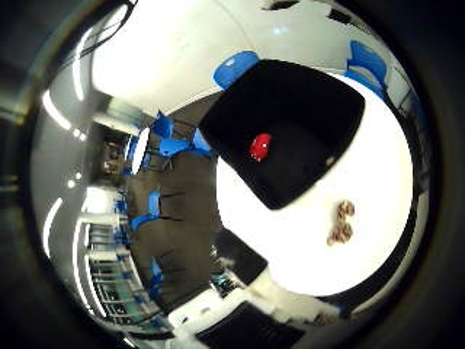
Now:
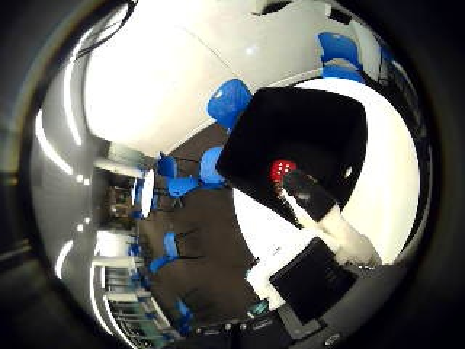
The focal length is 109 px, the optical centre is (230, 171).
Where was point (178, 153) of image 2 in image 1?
[177, 115]
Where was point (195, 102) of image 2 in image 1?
[204, 67]
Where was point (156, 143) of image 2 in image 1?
[156, 102]
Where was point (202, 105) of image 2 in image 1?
[211, 71]
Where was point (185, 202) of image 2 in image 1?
[174, 164]
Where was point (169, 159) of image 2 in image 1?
[166, 119]
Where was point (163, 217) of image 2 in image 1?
[151, 176]
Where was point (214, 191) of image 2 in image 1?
[203, 157]
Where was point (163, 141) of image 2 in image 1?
[164, 101]
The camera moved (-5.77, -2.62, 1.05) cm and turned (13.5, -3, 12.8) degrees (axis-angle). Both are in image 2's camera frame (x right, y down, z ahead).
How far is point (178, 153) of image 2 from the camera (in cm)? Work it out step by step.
Same point in image 1: (177, 115)
Lens distortion: too large to triangulate
Depth ≈ 337.5 cm
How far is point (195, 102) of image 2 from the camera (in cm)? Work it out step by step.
Same point in image 1: (204, 67)
Lens distortion: too large to triangulate
Depth ≈ 205.9 cm
